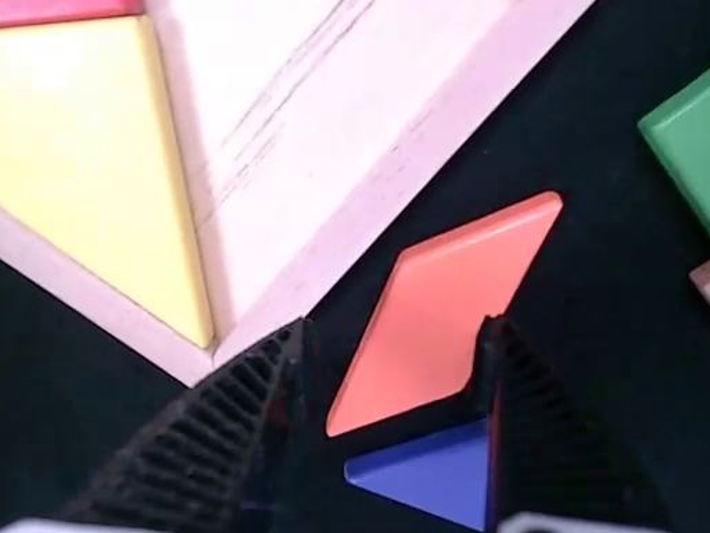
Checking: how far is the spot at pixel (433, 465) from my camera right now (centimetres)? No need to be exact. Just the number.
15
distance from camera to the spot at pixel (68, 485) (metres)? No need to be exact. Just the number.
0.16
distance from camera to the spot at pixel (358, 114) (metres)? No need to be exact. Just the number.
0.13
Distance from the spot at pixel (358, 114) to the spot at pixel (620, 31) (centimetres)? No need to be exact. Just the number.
5
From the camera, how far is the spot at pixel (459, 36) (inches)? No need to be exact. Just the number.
5
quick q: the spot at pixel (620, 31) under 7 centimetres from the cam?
No
